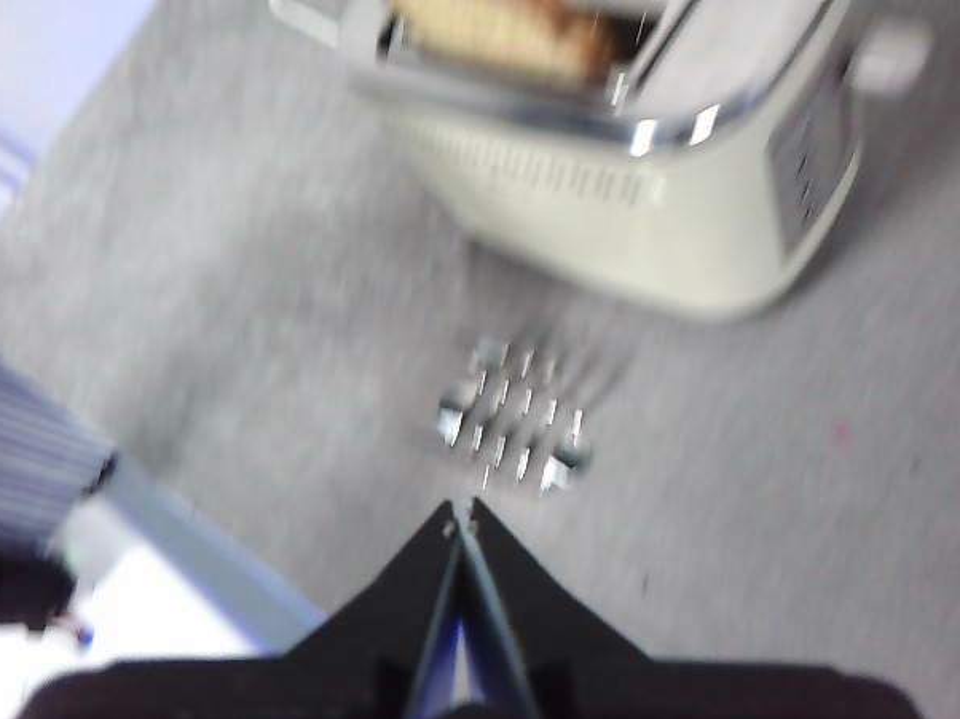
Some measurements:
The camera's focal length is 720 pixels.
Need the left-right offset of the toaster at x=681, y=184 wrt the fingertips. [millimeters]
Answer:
About 92 mm right.
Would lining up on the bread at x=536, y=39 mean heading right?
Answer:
yes
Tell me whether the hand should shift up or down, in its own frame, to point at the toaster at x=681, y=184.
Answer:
You'd move up.
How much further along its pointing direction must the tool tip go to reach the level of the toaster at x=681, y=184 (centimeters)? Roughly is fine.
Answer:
It's 21 cm.
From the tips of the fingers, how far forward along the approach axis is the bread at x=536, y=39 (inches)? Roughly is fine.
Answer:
Around 10 in to go.
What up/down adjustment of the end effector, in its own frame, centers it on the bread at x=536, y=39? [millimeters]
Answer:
It's 98 mm up in the gripper's frame.
